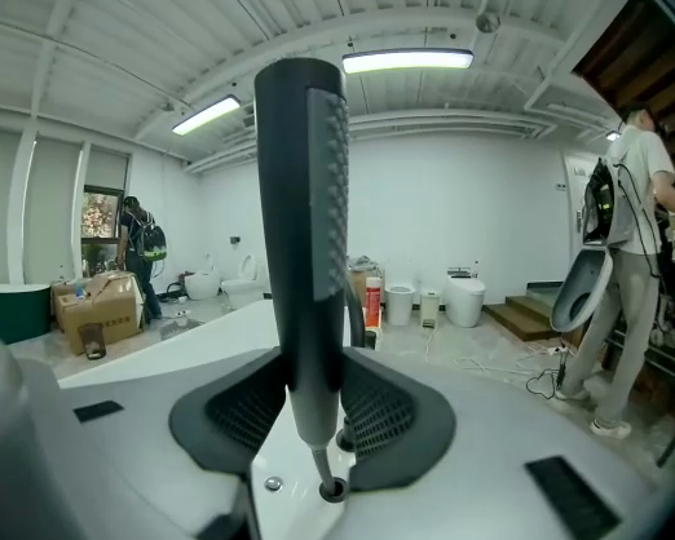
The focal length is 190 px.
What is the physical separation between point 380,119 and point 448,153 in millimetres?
1407

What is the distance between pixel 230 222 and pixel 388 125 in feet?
13.412

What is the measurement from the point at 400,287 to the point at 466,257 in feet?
4.657

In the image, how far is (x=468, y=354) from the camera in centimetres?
207.0

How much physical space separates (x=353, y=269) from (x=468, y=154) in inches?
121.00

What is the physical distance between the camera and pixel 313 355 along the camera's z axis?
11.4 centimetres

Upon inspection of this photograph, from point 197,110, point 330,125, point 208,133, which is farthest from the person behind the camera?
point 208,133

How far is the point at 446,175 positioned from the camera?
3.163m

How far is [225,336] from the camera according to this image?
1.029 m

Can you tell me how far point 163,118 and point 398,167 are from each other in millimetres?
4458

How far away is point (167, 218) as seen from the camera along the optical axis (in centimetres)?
363.5

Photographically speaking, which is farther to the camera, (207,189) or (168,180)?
(207,189)

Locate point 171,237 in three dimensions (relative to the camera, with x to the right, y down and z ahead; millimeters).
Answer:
(-4117, -739, 3794)

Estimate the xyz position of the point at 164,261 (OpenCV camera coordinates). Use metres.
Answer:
(-4.175, -0.100, 3.692)

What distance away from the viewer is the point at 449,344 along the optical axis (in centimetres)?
234.9

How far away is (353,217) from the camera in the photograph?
11.970 ft

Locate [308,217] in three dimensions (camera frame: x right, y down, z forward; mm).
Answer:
(-13, -24, 87)

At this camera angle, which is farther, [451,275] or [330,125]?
[451,275]

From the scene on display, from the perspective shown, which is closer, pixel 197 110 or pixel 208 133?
pixel 197 110

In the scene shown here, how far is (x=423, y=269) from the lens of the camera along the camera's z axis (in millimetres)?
3505

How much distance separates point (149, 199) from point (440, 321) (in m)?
6.480

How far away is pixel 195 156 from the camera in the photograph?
3.829m

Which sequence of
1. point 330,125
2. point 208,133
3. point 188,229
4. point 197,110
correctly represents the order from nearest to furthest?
point 330,125 → point 197,110 → point 208,133 → point 188,229
